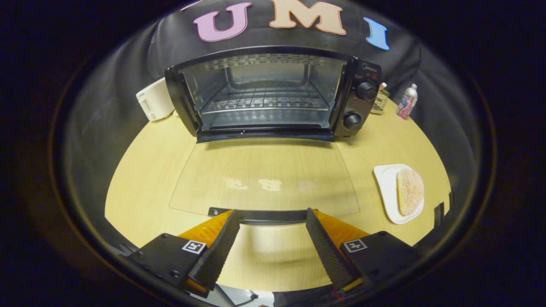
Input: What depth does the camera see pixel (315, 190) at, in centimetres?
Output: 21.1 centimetres
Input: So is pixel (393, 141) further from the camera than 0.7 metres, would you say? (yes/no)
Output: No
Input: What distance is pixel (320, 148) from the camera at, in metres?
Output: 0.266 metres
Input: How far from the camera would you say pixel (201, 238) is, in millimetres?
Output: 75 millimetres
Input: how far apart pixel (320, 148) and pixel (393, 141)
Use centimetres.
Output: 25.1 centimetres
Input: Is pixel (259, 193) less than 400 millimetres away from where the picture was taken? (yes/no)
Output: Yes
